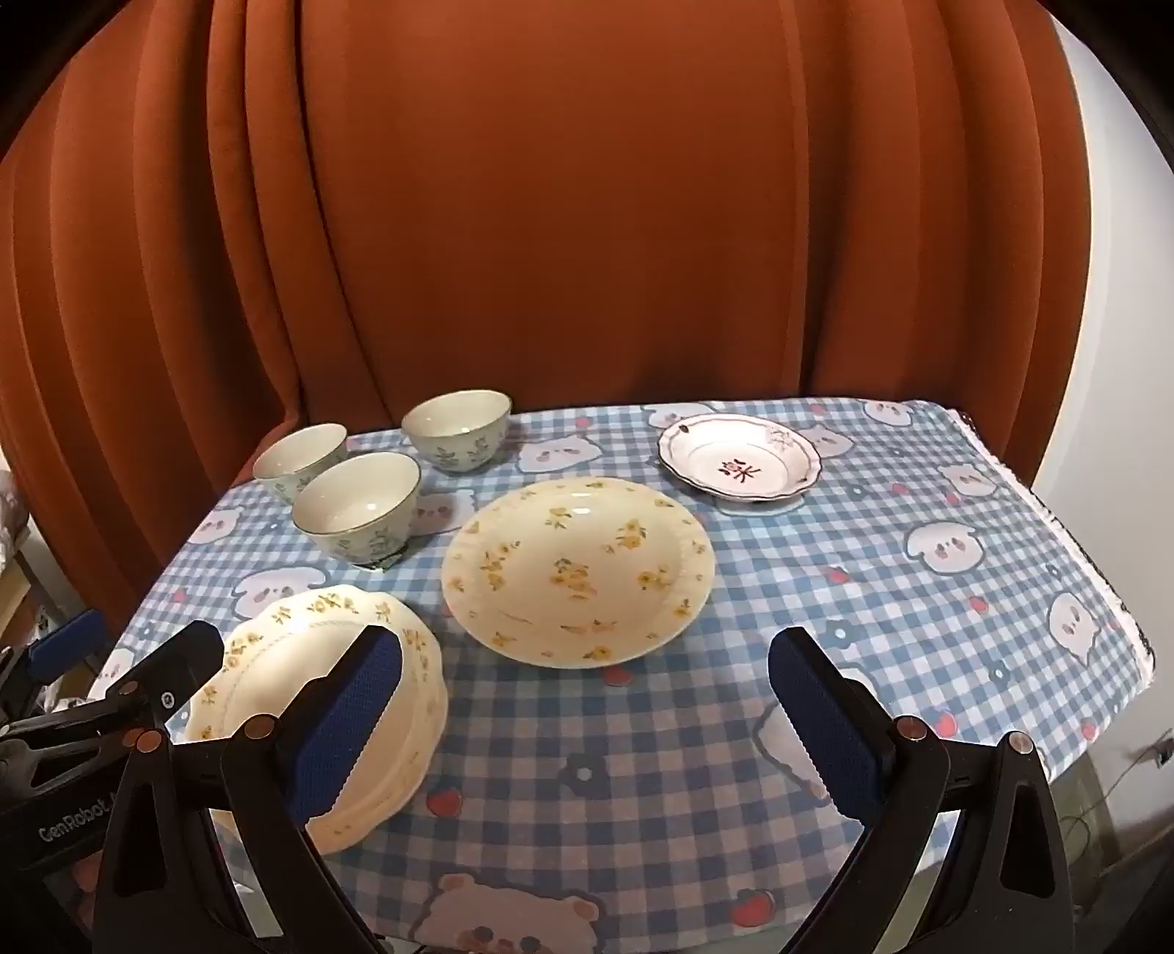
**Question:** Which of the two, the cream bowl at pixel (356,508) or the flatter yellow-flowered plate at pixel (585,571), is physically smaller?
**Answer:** cream bowl

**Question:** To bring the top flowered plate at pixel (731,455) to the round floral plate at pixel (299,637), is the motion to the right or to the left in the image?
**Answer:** left

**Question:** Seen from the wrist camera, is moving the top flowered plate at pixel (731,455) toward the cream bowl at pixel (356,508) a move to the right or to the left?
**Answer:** left

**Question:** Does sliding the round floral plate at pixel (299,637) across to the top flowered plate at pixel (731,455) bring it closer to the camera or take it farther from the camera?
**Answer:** farther

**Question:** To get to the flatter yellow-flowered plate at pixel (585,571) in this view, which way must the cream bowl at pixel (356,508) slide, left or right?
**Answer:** right

